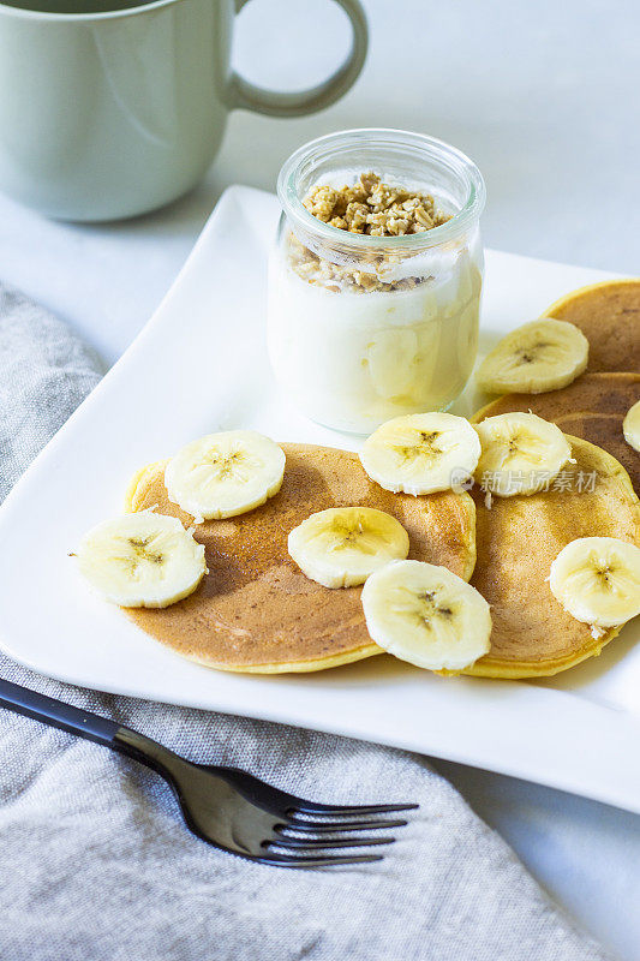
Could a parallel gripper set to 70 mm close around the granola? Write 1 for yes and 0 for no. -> 1
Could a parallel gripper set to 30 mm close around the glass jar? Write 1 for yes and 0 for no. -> 0
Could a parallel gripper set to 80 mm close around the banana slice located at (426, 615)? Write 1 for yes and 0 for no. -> 1
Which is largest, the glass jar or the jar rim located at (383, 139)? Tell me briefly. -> It's the glass jar.
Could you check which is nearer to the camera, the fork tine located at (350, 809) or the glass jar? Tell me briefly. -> The fork tine.
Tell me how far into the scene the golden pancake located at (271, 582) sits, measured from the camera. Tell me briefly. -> Its depth is about 451 mm.
